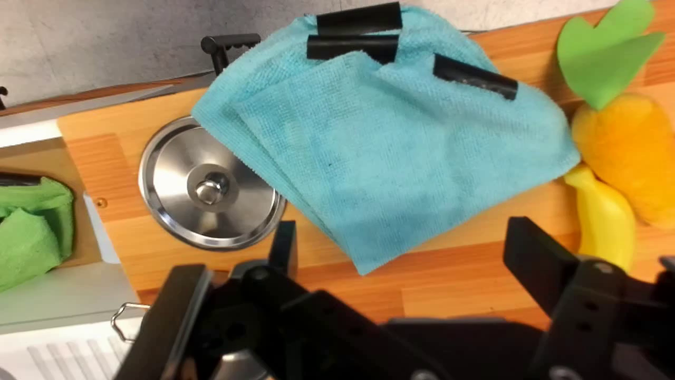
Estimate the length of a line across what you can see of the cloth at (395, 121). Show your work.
True size ~ 14.4 cm
Opposite edges: (306, 217), (471, 41)
Size in pixels = sqrt((471 - 306)**2 + (217 - 41)**2) = 241 px
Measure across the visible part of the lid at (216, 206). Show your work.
True size ~ 9.9 cm
Opposite edges: (147, 145), (256, 241)
Size in pixels = sqrt((256 - 147)**2 + (241 - 145)**2) = 145 px
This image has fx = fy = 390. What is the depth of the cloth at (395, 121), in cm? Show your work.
Depth = focal length * true size / size in pixels = 390 * 14.4 / 241 = 23.3 cm
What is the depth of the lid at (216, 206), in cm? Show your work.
Depth = focal length * true size / size in pixels = 390 * 9.9 / 145 = 26.6 cm
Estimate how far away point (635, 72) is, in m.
0.200
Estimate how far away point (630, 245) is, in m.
0.232
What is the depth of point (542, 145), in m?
0.220
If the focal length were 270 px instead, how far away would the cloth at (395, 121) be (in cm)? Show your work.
Depth = focal length * true size / size in pixels = 270 * 14.4 / 241 = 16.1 cm
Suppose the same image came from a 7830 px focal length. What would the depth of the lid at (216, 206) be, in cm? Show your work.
Depth = focal length * true size / size in pixels = 7830 * 9.9 / 145 = 534.6 cm
